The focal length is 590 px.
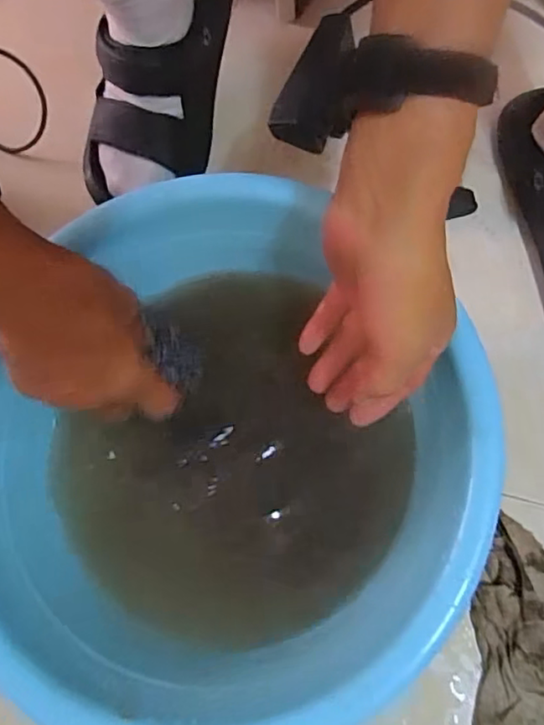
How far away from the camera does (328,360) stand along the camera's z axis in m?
0.398

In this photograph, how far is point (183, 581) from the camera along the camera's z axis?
416 mm

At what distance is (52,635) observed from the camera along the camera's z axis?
14.21 inches

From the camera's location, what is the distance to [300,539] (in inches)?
17.41

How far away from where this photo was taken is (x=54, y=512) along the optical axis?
41.8 cm

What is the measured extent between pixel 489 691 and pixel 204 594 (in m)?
0.206

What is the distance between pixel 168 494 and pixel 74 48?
1.741 feet

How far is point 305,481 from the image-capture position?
0.453 m

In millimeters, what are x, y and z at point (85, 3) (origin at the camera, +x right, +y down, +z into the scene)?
(-218, -425, 644)

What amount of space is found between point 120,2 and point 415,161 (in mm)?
292

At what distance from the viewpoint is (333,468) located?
0.455 m

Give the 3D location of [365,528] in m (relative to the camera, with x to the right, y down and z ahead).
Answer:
(0.069, 0.115, 0.443)

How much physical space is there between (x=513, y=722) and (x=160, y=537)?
267mm

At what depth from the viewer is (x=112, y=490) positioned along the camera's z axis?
43.7 centimetres

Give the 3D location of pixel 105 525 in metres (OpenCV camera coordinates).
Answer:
(-0.113, 0.106, 0.426)

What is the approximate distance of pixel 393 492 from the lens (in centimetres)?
44.7

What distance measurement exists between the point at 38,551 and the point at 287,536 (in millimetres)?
165
